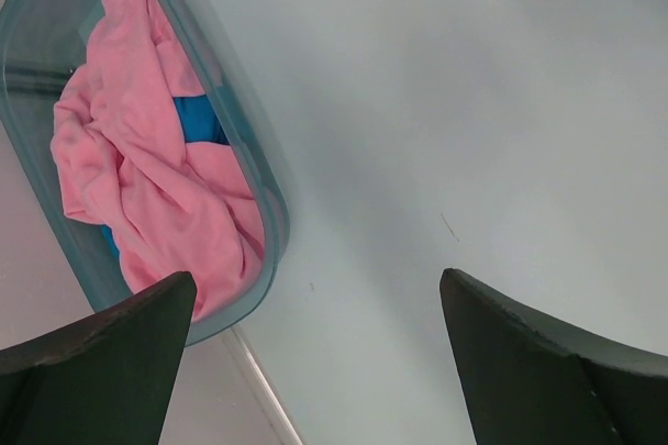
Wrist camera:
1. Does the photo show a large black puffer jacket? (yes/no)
no
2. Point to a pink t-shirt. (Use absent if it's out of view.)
[152, 181]
